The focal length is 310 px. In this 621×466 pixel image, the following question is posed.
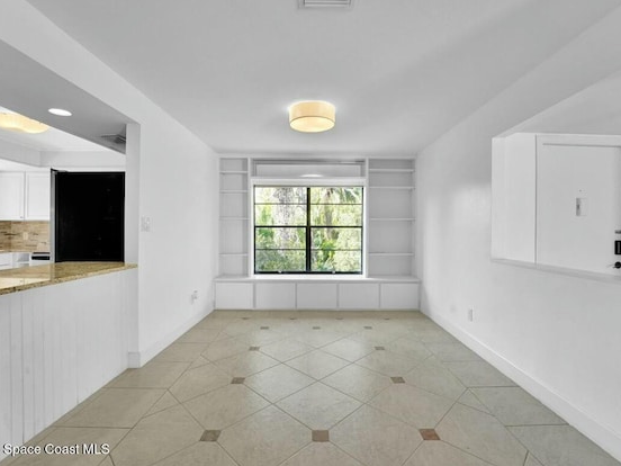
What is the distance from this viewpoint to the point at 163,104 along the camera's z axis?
10.4ft

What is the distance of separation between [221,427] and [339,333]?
210cm

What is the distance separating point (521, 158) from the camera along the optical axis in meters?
2.87

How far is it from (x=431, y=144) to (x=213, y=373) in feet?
13.3

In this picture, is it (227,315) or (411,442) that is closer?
(411,442)

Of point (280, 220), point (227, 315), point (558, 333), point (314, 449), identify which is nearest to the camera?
point (314, 449)

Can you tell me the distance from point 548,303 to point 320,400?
188 cm

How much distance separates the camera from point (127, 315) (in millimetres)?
2896

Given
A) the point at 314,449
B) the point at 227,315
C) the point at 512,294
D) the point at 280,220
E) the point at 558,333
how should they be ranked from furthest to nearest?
the point at 280,220
the point at 227,315
the point at 512,294
the point at 558,333
the point at 314,449

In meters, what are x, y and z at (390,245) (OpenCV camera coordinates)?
(1.43, 0.23, 5.41)

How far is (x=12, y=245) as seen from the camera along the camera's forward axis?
5829 millimetres

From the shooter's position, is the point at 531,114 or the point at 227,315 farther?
the point at 227,315

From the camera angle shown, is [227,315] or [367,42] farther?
[227,315]

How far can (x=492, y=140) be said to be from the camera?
114 inches

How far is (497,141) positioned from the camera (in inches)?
114

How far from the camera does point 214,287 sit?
5055 mm

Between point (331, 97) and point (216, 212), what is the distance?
10.1 ft

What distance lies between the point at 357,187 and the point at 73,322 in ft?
14.6

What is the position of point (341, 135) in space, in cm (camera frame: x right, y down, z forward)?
(42, -131, 412)

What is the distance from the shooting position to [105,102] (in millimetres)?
2465

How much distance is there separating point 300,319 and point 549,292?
311 cm

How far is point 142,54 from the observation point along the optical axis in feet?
7.38

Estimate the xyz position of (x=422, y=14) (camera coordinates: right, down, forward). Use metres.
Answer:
(0.66, -1.29, 1.78)
